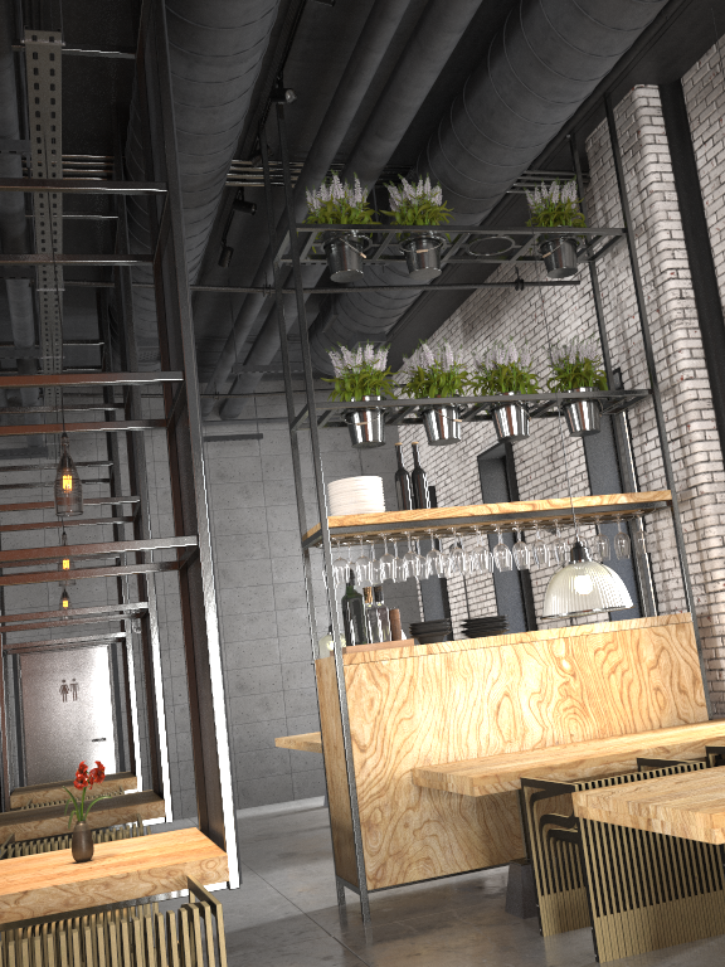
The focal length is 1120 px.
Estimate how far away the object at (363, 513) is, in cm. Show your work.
Endpoints: (335, 515), (385, 511)
True size ≈ 30.2 cm
Size in the image = √((385 - 335)² + (515 - 511)²) = 50 px
Depth = focal length · true size / size in the image = 1120 · 30.2 / 50 = 676.5 cm
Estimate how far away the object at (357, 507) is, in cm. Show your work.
Endpoints: (329, 509), (385, 505)
True size ≈ 33.9 cm
Size in the image = √((385 - 329)² + (509 - 505)²) = 56 px
Depth = focal length · true size / size in the image = 1120 · 33.9 / 56 = 678.0 cm
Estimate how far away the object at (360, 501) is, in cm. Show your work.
Endpoints: (329, 501), (385, 505)
True size ≈ 34.3 cm
Size in the image = √((385 - 329)² + (505 - 501)²) = 56 px
Depth = focal length · true size / size in the image = 1120 · 34.3 / 56 = 686.0 cm
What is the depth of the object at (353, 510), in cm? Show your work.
Endpoints: (329, 513), (385, 511)
True size ≈ 34.0 cm
Size in the image = √((385 - 329)² + (513 - 511)²) = 56 px
Depth = focal length · true size / size in the image = 1120 · 34.0 / 56 = 680.0 cm
